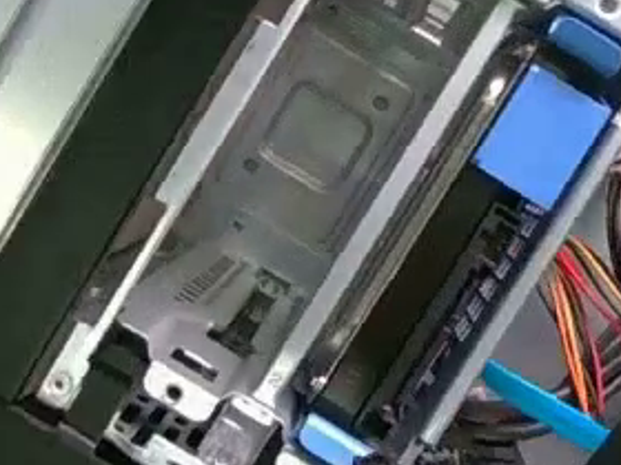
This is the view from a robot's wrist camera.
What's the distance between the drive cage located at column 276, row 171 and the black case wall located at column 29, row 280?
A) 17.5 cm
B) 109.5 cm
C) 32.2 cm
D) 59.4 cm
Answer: A
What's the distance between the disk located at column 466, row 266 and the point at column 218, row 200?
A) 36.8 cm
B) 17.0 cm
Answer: B
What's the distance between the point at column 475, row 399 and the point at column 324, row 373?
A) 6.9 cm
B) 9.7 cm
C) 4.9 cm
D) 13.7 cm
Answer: B
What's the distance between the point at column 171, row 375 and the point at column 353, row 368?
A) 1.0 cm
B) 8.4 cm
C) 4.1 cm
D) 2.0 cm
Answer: C
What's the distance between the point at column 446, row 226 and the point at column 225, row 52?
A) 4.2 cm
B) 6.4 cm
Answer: B
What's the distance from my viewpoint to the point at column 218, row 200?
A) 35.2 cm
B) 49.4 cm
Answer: A
